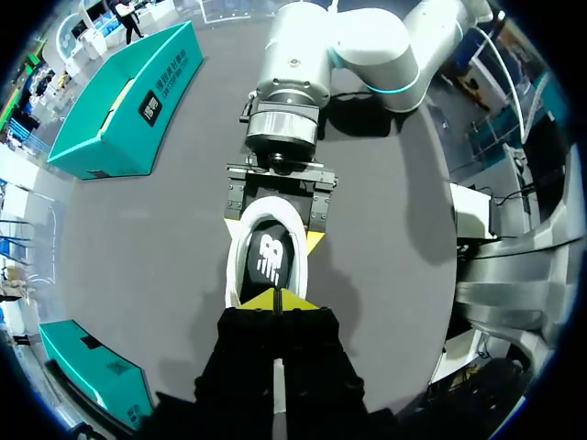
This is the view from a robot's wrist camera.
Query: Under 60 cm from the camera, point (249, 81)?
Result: Yep
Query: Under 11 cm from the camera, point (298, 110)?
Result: Nope
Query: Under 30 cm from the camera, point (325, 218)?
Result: Yep
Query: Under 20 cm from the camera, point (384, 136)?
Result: Nope
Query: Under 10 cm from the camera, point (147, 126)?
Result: Nope
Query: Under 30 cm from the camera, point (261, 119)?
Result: Yep
